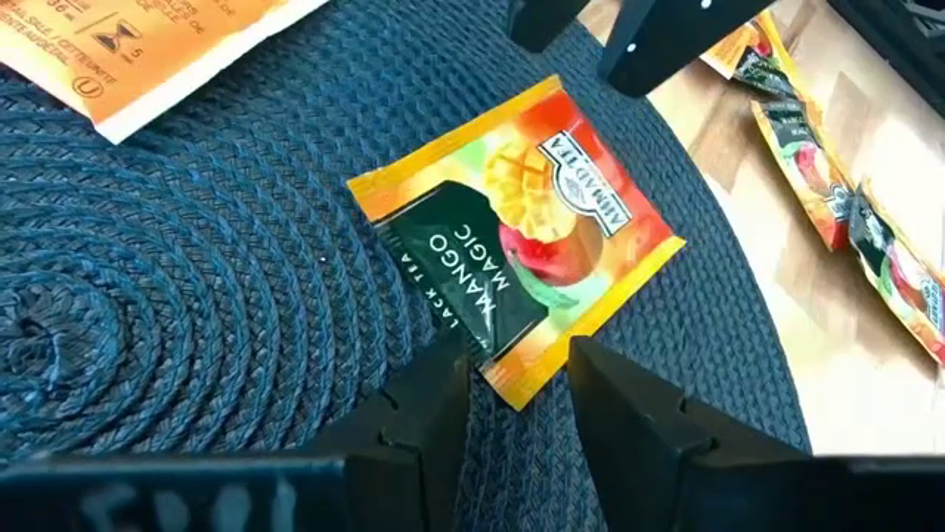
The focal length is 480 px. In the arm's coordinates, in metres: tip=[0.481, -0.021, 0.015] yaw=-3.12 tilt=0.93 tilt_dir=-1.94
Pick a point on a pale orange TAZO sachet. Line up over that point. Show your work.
Pale orange TAZO sachet: pixel (120, 56)
Spot straight below the gripper: (511, 358)
Gap right in the image: about -0.094 m
Gap up in the image: about 0.051 m
Image right, in the arm's axes = (cos(yaw), sin(yaw)) = (cos(-3.12), sin(-3.12)) = (-1.000, -0.022)
Image up, in the arm's axes = (-sin(yaw), cos(yaw)) = (0.022, -1.000)
Move = gap right * image right + gap up * image up = -0.094 * (-1.000, -0.022) + 0.051 * (0.022, -1.000) = (0.095, -0.049) m
New position = tip + move = (0.481, -0.021) + (0.095, -0.049) = (0.576, -0.070) m
Length of the move = sqrt(0.095^2 + (-0.049)^2) = 0.107 m
Lined up before moving (within 0.02 m)? 0.107 >= 0.02, so no
